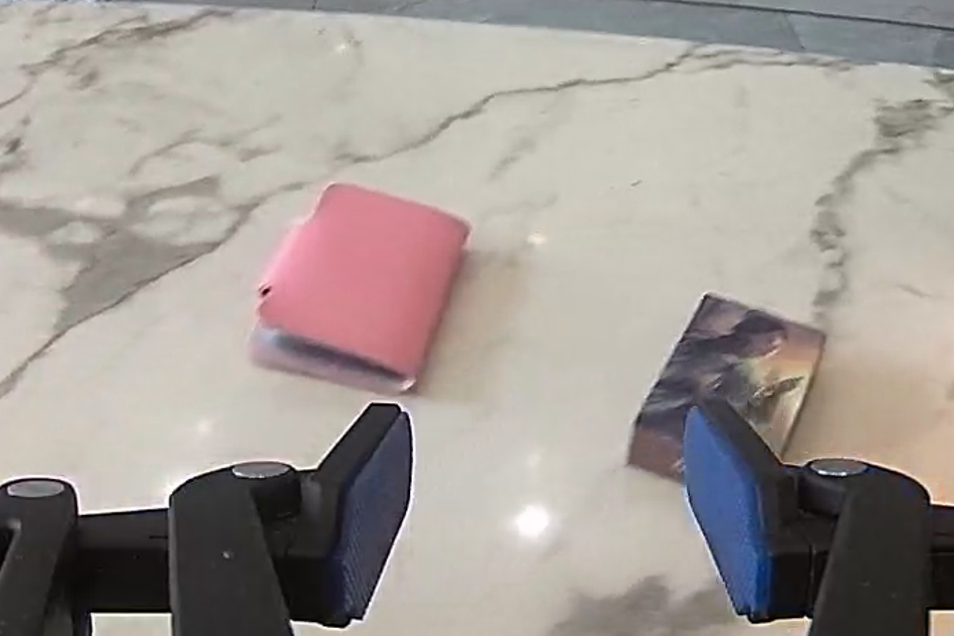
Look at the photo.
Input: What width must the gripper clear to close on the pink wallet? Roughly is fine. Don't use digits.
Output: Eight centimetres
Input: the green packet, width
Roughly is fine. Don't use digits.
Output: Green packet not found
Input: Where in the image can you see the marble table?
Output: 136,143
